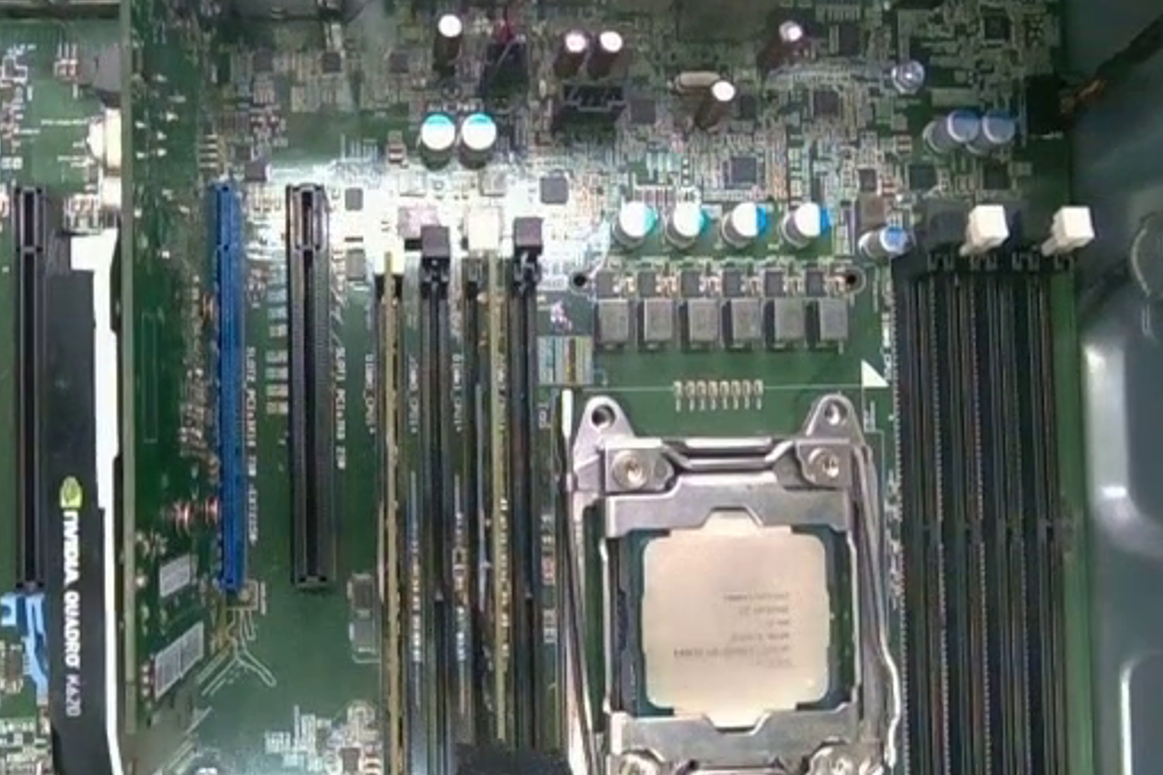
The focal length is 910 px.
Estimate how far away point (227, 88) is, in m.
0.211
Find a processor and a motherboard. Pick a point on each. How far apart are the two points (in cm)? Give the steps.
Processor: at (736, 616), depth ≈ 20.5 cm
Motherboard: at (250, 769), depth ≈ 20.7 cm
Gap in the image plane ≈ 11.6 cm
Depth gap = 20.7 - 20.5 = 0.2 cm
Distance = √(gap in the image plane² + depth gap²) = √(11.6² + 0.2²) = 11.6 cm
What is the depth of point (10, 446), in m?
0.206
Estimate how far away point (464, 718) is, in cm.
20.7
